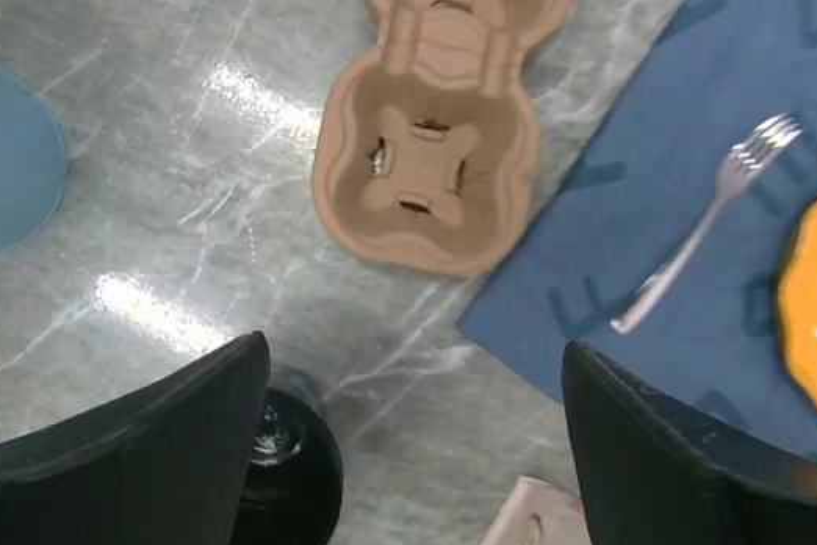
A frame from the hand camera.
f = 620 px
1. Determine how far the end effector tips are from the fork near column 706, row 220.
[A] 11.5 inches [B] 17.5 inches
A
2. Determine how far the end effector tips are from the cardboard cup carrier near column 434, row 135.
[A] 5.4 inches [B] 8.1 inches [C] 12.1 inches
B
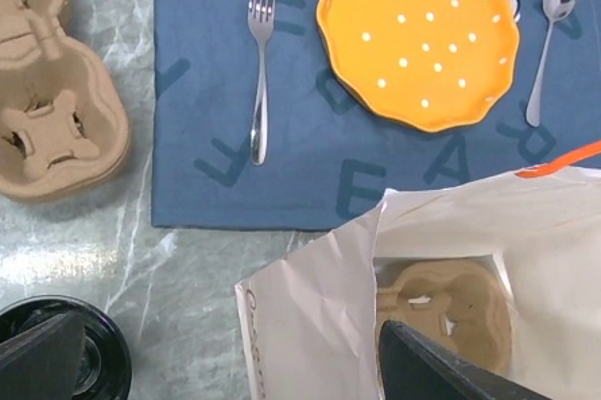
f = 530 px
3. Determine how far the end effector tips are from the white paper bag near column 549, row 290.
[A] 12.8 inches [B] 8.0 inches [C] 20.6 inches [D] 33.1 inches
A
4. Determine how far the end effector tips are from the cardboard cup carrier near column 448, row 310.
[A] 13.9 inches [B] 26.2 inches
A
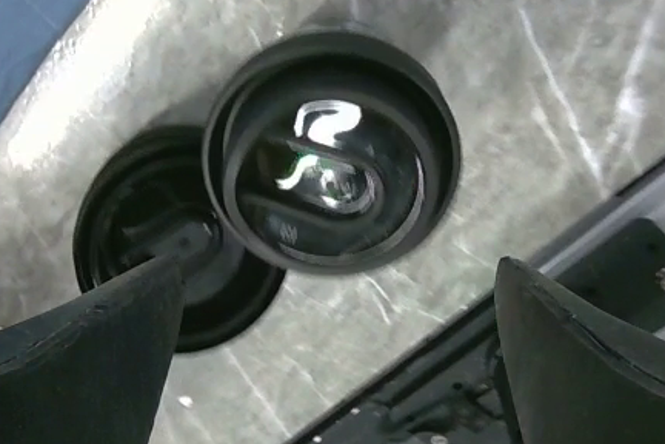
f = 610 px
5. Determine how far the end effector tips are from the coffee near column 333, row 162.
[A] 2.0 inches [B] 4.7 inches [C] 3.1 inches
A
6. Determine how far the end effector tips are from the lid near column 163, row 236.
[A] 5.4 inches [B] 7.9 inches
A
